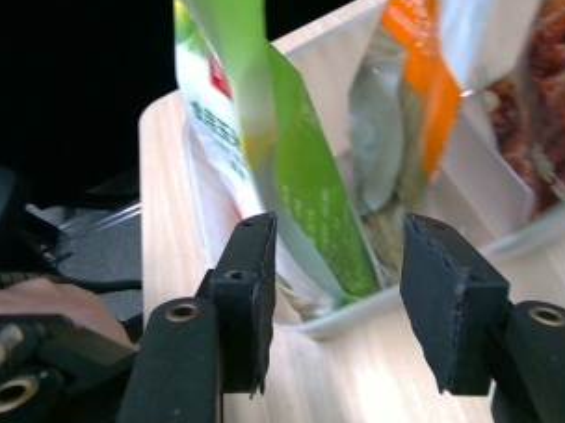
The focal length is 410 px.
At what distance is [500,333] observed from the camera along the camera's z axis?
69 mm

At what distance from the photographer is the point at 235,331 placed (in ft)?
0.241

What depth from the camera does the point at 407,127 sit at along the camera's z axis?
0.188 m

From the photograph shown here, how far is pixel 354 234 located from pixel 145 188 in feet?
0.782

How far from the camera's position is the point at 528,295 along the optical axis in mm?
213

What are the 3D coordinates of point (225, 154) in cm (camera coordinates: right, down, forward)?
(-2.9, -2.9, 20.9)

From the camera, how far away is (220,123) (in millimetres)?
193

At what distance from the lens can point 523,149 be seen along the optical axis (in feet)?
0.738

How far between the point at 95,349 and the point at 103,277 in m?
1.182

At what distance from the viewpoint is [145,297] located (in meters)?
0.312

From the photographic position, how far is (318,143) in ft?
0.635

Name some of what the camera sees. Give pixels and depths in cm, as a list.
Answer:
- green pouch (289,151): 17.8 cm

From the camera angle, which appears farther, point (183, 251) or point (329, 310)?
point (183, 251)

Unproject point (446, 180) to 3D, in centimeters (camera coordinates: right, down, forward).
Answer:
(10.9, -2.0, 26.2)

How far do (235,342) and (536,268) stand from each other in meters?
0.208

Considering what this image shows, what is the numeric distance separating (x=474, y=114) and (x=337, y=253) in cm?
16.8

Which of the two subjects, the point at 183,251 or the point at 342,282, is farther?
the point at 183,251

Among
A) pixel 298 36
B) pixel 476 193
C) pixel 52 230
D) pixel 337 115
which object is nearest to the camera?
pixel 476 193
